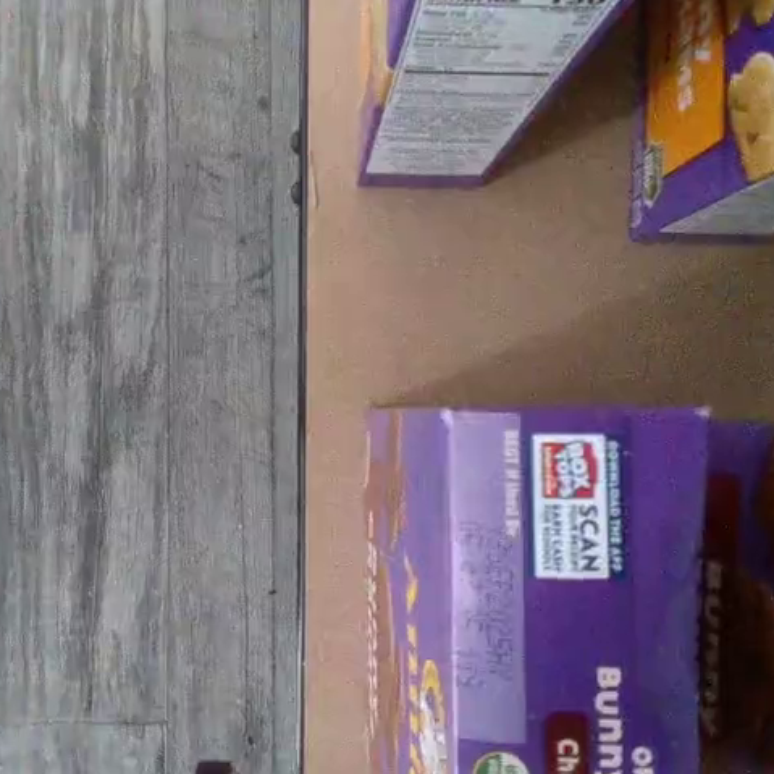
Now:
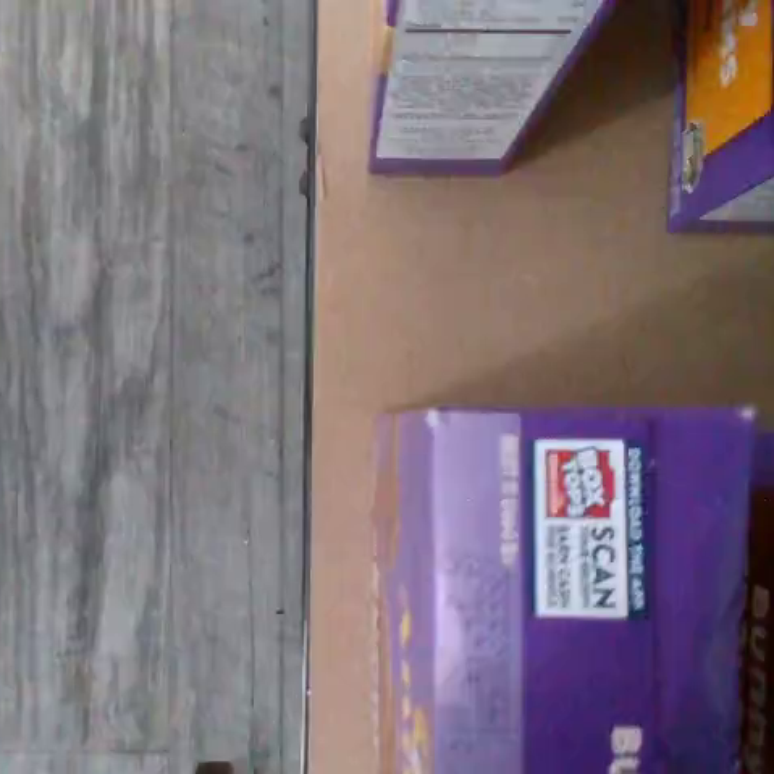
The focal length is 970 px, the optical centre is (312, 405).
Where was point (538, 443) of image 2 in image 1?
[535, 437]
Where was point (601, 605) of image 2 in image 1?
[588, 568]
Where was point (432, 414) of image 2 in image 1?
[446, 413]
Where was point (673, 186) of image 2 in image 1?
[635, 200]
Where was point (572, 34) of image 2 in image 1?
[551, 76]
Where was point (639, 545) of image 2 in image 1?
[617, 520]
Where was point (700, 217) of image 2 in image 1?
[660, 229]
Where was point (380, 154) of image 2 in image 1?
[370, 170]
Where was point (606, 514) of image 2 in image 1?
[591, 495]
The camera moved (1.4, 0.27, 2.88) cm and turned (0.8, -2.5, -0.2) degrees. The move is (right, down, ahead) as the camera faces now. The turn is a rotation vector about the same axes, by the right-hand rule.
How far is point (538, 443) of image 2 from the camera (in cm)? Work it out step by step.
Same point in image 1: (535, 437)
Lens distortion: small
With the camera's turn undone = (535, 437) rotated by (-0.8, 2.5, 0.2) degrees = (580, 452)
Disparity in x = 580 - 538 = 42 px
Pixels from centre = 580 - 312 = 268 px
Depth = (focal length · move right - pixels from centre · move ahead) / disparity = (970 · 1.4 - 268 · 2.88) / 42 = (1358 - 771.84) / 42 = 586.16 / 42 = 14.0 cm
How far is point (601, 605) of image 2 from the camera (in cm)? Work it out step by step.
Same point in image 1: (588, 568)
Lens distortion: small
With the camera's turn undone = (588, 568) rotated by (-0.8, 2.5, 0.2) degrees = (634, 585)
Disparity in x = 634 - 601 = 33 px
Pixels from centre = 634 - 312 = 322 px
Depth = (focal length · move right - pixels from centre · move ahead) / disparity = (970 · 1.4 - 322 · 2.88) / 33 = (1358 - 927.36) / 33 = 430.64 / 33 = 13.0 cm
